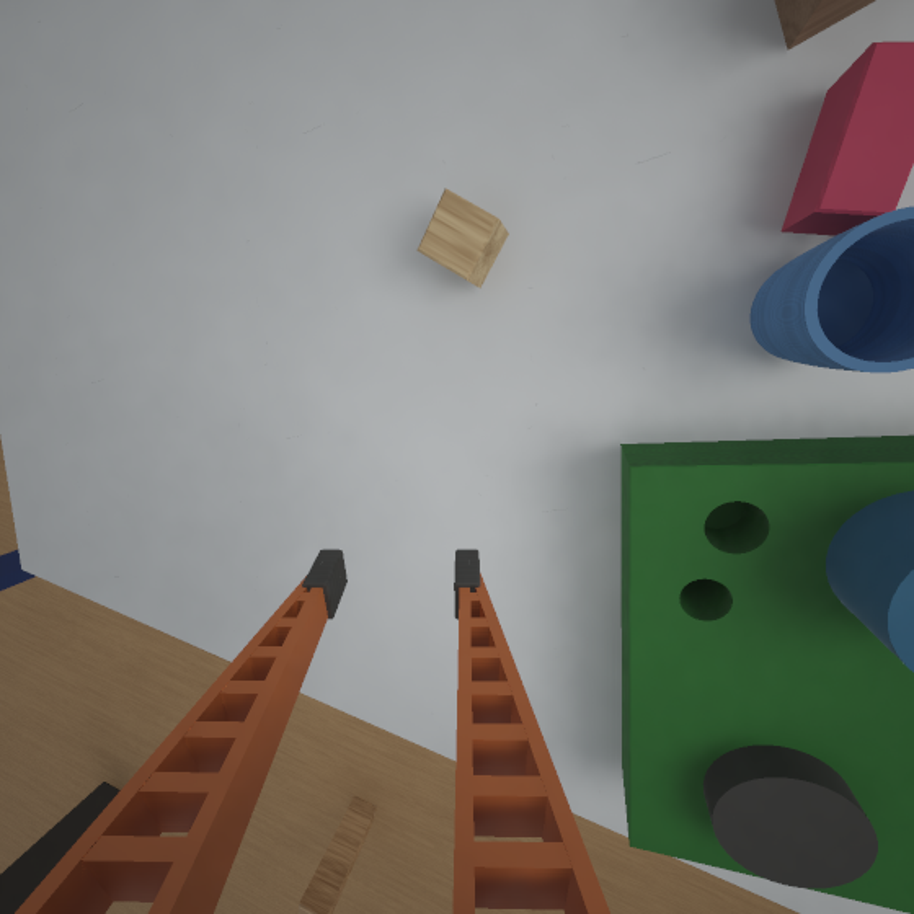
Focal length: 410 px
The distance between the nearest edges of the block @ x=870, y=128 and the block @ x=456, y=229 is 4.2 inches.
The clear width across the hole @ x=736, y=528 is 0.8 inches.
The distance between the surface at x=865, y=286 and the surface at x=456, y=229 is 6.2 inches.
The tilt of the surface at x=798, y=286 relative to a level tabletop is 90 deg.
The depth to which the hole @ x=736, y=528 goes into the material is 0.9 inches.
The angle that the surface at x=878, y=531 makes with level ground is 90 deg.
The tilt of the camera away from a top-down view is 22 deg.
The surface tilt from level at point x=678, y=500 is 0 deg.
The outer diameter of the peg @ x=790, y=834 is 2.2 inches.
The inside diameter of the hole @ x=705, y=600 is 0.7 inches.
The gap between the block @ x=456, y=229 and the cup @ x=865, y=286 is 4.1 inches.
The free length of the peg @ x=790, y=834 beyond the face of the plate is 0.6 inches.
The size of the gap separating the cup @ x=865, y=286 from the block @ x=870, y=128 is 0.2 inches.
